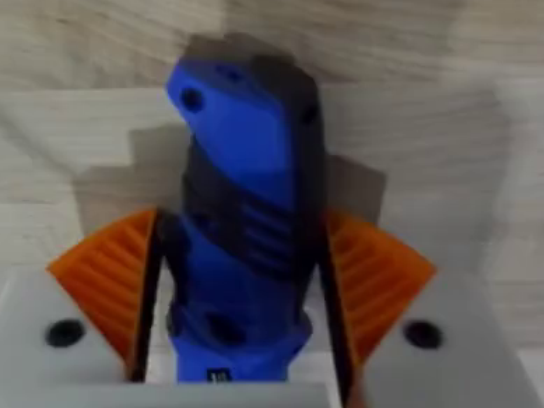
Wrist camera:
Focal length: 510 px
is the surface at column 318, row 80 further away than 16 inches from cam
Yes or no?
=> no
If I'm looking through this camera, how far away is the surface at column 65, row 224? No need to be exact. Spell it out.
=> eight inches
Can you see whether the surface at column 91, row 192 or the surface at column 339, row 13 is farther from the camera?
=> the surface at column 91, row 192
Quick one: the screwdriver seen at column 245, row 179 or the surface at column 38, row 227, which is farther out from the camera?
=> the surface at column 38, row 227
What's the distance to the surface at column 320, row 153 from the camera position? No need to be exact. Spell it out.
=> seven inches
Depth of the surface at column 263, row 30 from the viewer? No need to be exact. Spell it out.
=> six inches
